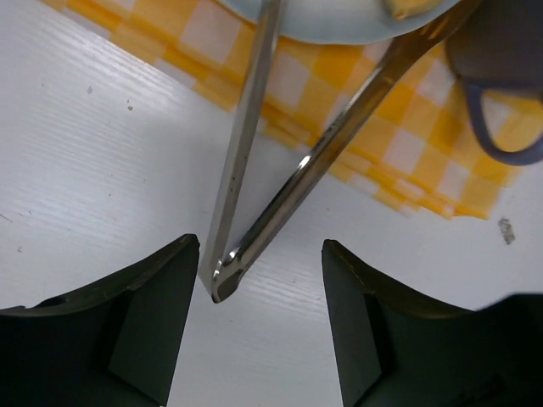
Query: how far from the yellow checked cloth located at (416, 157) are the gripper tips right now
[meters] Reply in plain English.
Result: Distance from the fingertips to the yellow checked cloth: 0.148 m.
Query: What's the distance from the claw tips to the white plate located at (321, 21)? [meters] Answer in a sentence.
Result: The distance separating the white plate from the fingertips is 0.114 m.
